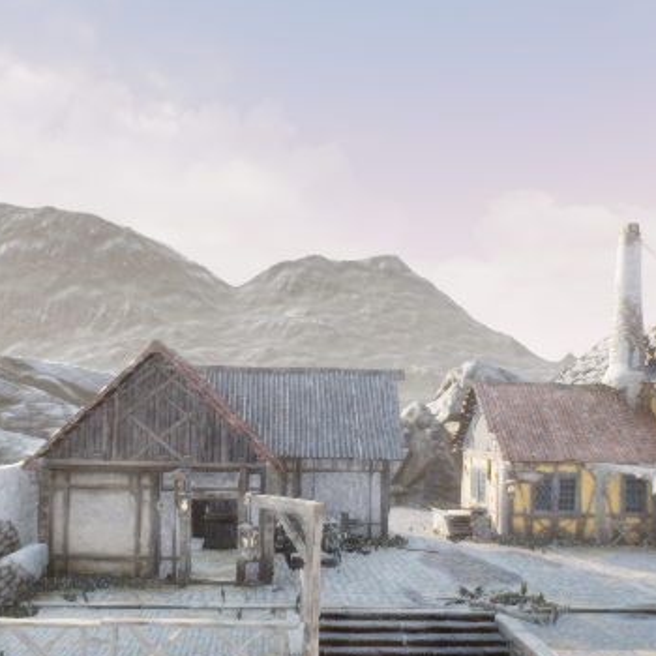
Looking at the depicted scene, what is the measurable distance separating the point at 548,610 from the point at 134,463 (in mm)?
10337

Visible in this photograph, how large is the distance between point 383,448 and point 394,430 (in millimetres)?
957

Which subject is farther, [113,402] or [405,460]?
[405,460]

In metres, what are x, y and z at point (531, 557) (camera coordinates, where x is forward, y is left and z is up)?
(18.67, -6.44, -7.45)

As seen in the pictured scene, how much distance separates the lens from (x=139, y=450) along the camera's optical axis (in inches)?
561

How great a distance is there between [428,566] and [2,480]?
1170cm

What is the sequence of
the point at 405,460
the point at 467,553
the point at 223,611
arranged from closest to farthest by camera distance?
the point at 223,611 < the point at 467,553 < the point at 405,460

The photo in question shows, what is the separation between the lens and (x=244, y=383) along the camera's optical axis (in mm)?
21506

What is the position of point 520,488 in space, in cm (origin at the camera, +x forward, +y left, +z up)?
(2121, -679, -589)

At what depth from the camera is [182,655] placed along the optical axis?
9858mm

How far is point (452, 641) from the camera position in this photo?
12229 mm

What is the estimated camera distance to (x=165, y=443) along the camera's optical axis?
14.4 meters

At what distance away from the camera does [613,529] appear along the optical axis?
70.2 feet

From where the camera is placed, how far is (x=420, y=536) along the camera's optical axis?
21.3 metres

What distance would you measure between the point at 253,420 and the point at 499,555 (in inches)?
361

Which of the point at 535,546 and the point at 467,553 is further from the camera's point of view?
the point at 535,546

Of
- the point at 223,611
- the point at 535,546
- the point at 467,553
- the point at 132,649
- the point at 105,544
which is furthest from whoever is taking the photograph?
the point at 535,546

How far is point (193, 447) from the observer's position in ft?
47.2

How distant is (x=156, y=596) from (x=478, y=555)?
1049 cm

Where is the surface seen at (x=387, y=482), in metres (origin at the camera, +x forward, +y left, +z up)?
(20.39, -2.01, -5.52)

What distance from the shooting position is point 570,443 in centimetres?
2173

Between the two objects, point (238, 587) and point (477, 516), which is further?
point (477, 516)

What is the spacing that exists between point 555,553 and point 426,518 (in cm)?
695
